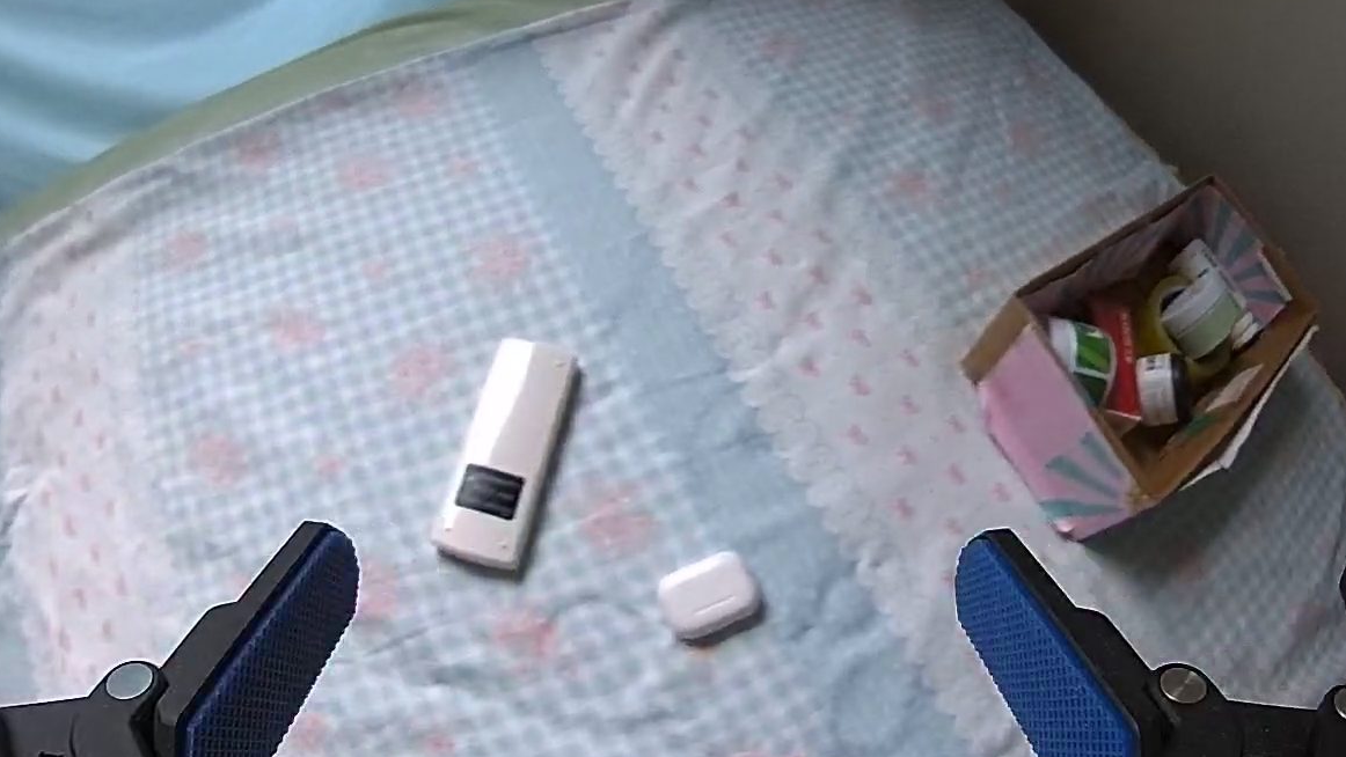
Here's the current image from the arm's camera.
A puck slides from the cardboard box at 1087,475 horizontally toward the right border of the image. Will it go over the image's central vertical line? no
Which side of the image centre has room free of the cardboard box at 1087,475, right or left? left
